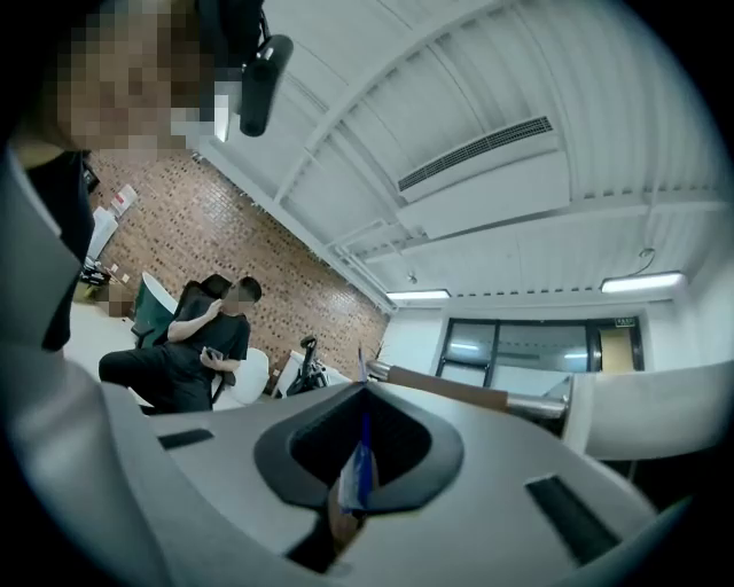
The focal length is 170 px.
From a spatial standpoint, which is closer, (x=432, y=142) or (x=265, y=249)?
(x=432, y=142)

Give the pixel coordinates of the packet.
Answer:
(357, 463)

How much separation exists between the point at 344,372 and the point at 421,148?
12.040 feet

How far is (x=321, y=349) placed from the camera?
3.00 meters

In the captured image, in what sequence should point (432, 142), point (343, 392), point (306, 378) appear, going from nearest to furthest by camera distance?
1. point (343, 392)
2. point (432, 142)
3. point (306, 378)

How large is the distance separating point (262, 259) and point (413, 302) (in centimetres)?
291.5

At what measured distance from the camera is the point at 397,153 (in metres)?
1.50

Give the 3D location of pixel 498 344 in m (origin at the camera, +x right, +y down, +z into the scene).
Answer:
(2.245, 0.885, 2.476)

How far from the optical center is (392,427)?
7.6 cm

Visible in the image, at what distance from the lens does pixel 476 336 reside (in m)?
2.74

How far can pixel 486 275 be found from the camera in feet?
7.58

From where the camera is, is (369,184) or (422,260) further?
(422,260)

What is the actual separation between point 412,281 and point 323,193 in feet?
6.02

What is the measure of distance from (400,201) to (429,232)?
59.7 cm

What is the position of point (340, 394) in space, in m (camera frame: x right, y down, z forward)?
(-0.015, 0.059, 0.091)

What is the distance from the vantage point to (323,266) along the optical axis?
315.7cm

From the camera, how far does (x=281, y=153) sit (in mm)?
1786

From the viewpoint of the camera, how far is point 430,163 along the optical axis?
1.26 m
